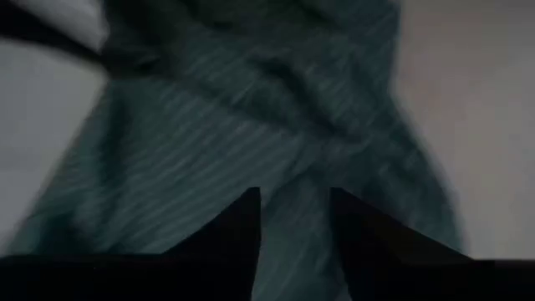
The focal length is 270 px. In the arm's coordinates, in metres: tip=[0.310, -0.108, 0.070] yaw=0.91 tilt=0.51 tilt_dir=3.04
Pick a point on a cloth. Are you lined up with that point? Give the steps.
Cloth: at (246, 104)
Going straight down, the gripper lands at: (313, 187)
Error right in the picture ≈ -0.039 m
Error up in the picture ≈ 0.052 m
Picture right, in the arm's axes = (cos(yaw), sin(yaw)) = (cos(0.91), sin(0.91)) = (0.614, 0.790)
Picture up, in the arm's axes = (-sin(yaw), cos(yaw)) = (-0.790, 0.614)
Move = error right * picture right + error up * picture up = -0.039 * (0.614, 0.790) + 0.052 * (-0.790, 0.614) = (-0.065, 0.001) m
New position = tip + move = (0.310, -0.108) + (-0.065, 0.001) = (0.245, -0.107) m
Distance to move = sqrt((-0.065)^2 + 0.001^2) = 0.065 m
Lined up (within 0.02 m)? 0.065 >= 0.02, so no
